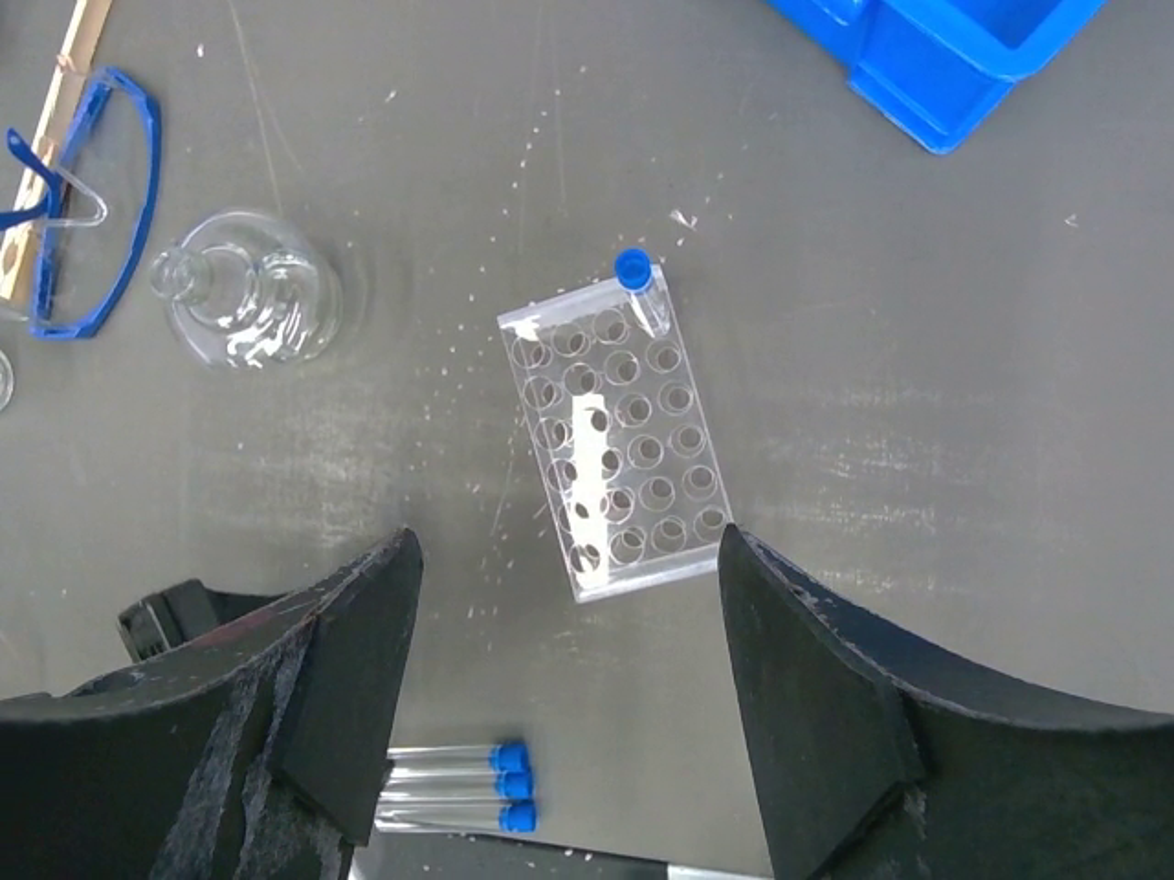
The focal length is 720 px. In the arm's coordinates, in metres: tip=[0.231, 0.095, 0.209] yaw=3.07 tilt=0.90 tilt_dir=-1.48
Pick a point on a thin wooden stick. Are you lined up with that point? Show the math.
Thin wooden stick: at (66, 83)
Going straight down, the gripper lands at: (653, 495)
Offset right in the picture ≈ -0.318 m
Offset up in the picture ≈ 0.219 m
Picture right, in the arm's axes = (cos(yaw), sin(yaw)) = (cos(3.07), sin(3.07)) = (-0.997, 0.072)
Picture up, in the arm's axes = (-sin(yaw), cos(yaw)) = (-0.072, -0.997)
Move = offset right * picture right + offset up * picture up = -0.318 * (-0.997, 0.072) + 0.219 * (-0.072, -0.997) = (0.301, -0.241) m
Goal = tip + move = (0.231, 0.095) + (0.301, -0.241) = (0.532, -0.146) m
Distance to move = sqrt(0.301^2 + (-0.241)^2) = 0.386 m
Lined up (within 0.02 m)? 0.386 >= 0.02, so no
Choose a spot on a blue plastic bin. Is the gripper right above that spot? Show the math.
Blue plastic bin: at (936, 63)
Going straight down, the gripper lands at: (653, 495)
Offset right in the picture ≈ 0.110 m
Offset up in the picture ≈ 0.166 m
Picture right, in the arm's axes = (cos(yaw), sin(yaw)) = (cos(3.07), sin(3.07)) = (-0.997, 0.072)
Picture up, in the arm's axes = (-sin(yaw), cos(yaw)) = (-0.072, -0.997)
Move = offset right * picture right + offset up * picture up = 0.110 * (-0.997, 0.072) + 0.166 * (-0.072, -0.997) = (-0.122, -0.158) m
Goal = tip + move = (0.231, 0.095) + (-0.122, -0.158) = (0.109, -0.063) m
Distance to move = sqrt((-0.122)^2 + (-0.158)^2) = 0.200 m
Lined up (within 0.02 m)? 0.200 >= 0.02, so no
